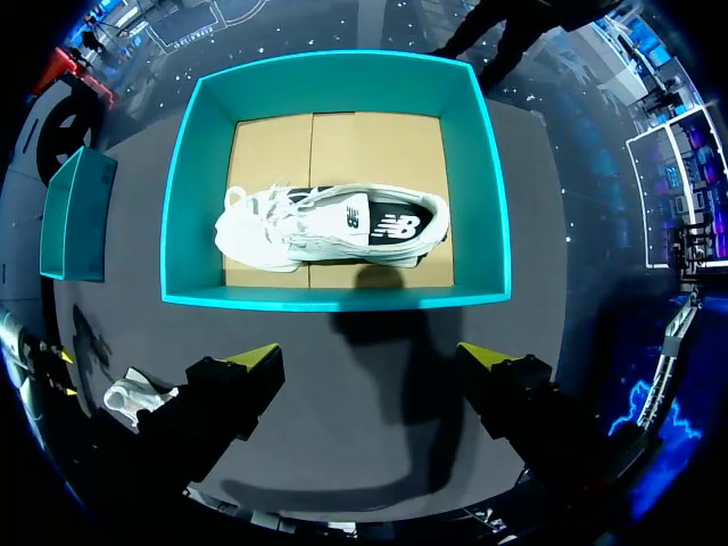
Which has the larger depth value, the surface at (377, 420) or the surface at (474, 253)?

The surface at (377, 420).

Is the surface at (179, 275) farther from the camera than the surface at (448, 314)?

No.

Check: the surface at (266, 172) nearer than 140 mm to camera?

No.

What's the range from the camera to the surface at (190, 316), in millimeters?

325 mm.

